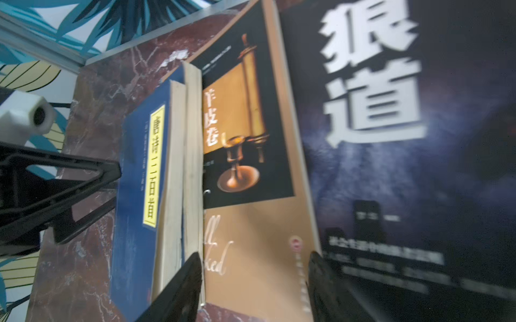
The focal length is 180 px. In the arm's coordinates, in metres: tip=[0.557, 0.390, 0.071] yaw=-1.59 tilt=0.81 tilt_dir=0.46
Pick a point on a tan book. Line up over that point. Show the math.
Tan book: pixel (251, 245)
Where the gripper would land: (265, 254)
Offset right in the image: about -0.011 m
Offset up in the image: about 0.003 m
Image right, in the arm's axes = (cos(yaw), sin(yaw)) = (cos(-1.59), sin(-1.59)) = (-0.019, -1.000)
Image up, in the arm's axes = (-sin(yaw), cos(yaw)) = (1.000, -0.019)
Move = offset right * image right + offset up * image up = -0.011 * (-0.019, -1.000) + 0.003 * (1.000, -0.019) = (0.003, 0.011) m
Goal = tip + move = (0.557, 0.390) + (0.003, 0.011) = (0.560, 0.401) m
Length of the move = sqrt(0.003^2 + 0.011^2) = 0.011 m
Lined up already (within 0.02 m)? 0.011 < 0.02, so yes
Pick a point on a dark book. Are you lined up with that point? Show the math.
Dark book: pixel (391, 139)
Where the gripper would land: (265, 254)
Offset right in the image: about 0.072 m
Offset up in the image: about 0.059 m
Image right, in the arm's axes = (cos(yaw), sin(yaw)) = (cos(-1.59), sin(-1.59)) = (-0.019, -1.000)
Image up, in the arm's axes = (-sin(yaw), cos(yaw)) = (1.000, -0.019)
Move = offset right * image right + offset up * image up = 0.072 * (-0.019, -1.000) + 0.059 * (1.000, -0.019) = (0.058, -0.073) m
Goal = tip + move = (0.557, 0.390) + (0.058, -0.073) = (0.615, 0.317) m
Length of the move = sqrt(0.058^2 + (-0.073)^2) = 0.093 m
Lined up (within 0.02 m)? 0.093 >= 0.02, so no
